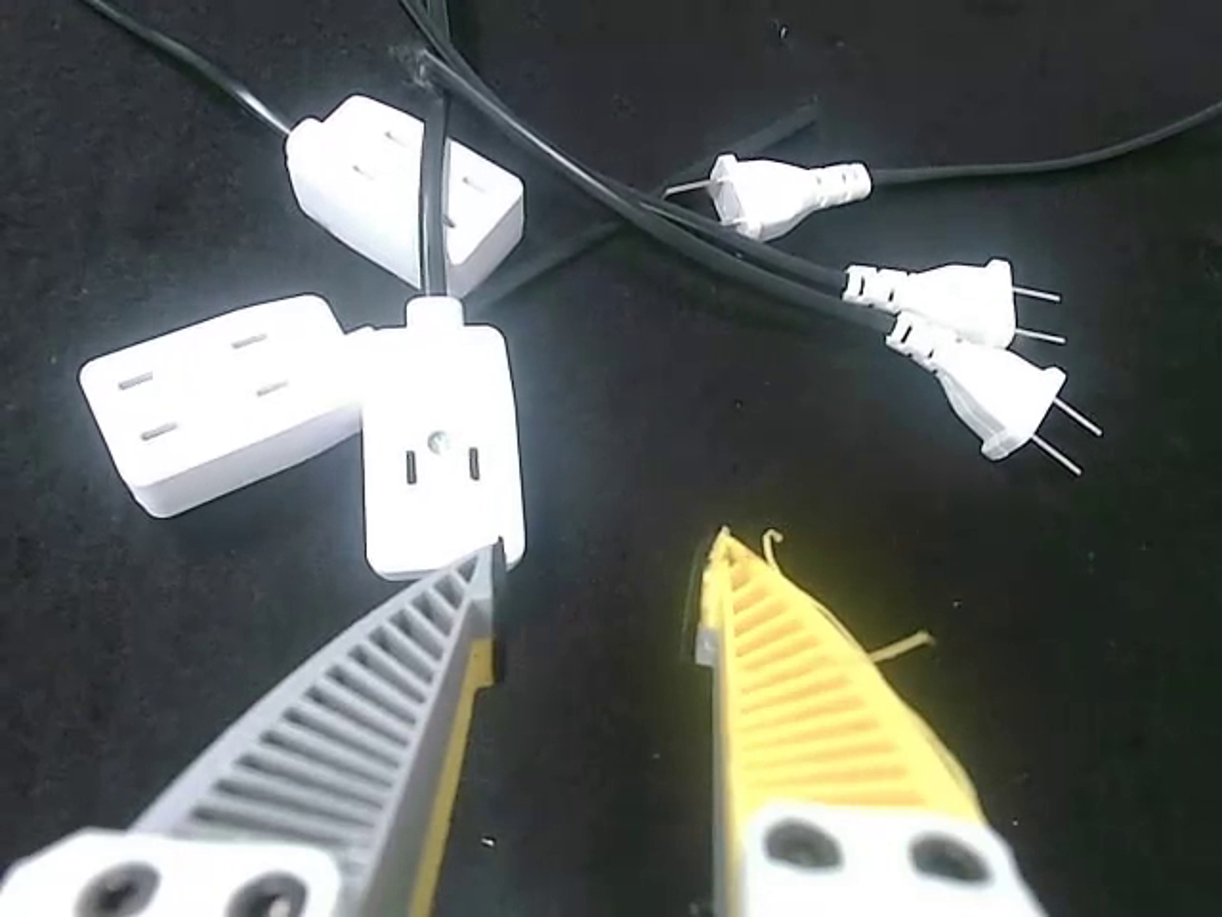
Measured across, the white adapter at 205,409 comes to 0.033 meters.
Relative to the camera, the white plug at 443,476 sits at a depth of 0.163 meters.
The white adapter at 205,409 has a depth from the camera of 0.167 meters.
